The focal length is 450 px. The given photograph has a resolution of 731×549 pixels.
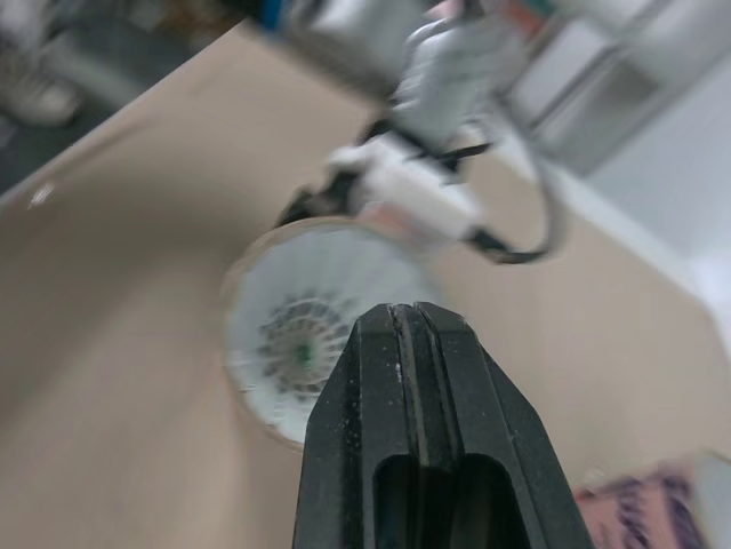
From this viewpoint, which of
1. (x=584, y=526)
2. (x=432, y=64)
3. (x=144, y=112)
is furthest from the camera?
(x=144, y=112)

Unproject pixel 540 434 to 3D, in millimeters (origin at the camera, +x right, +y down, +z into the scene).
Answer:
(25, 23, 63)

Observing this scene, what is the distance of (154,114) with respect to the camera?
0.325 metres

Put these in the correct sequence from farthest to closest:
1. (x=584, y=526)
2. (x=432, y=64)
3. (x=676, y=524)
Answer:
1. (x=432, y=64)
2. (x=676, y=524)
3. (x=584, y=526)

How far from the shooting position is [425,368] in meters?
0.069

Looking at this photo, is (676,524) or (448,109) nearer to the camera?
(676,524)

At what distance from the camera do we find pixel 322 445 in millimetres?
60

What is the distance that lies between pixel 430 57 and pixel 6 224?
0.237 m

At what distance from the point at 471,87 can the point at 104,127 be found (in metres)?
0.239

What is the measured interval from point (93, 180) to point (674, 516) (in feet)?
1.137

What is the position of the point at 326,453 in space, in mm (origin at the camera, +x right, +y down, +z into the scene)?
(-6, 24, 59)

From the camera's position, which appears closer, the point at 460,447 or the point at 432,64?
the point at 460,447

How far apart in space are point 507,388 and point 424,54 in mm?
207

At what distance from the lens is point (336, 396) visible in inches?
2.67

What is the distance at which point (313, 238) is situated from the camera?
172mm

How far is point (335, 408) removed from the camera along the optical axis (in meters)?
0.066

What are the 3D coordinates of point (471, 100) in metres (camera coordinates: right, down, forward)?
(0.056, -0.094, 0.238)

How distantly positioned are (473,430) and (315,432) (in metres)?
0.022

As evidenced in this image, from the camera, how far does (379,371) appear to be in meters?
0.068

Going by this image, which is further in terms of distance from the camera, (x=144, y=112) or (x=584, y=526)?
(x=144, y=112)

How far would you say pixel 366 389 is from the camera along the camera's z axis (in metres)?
0.064

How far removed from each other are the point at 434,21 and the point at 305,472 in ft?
0.774

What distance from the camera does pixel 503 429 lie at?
0.061 meters
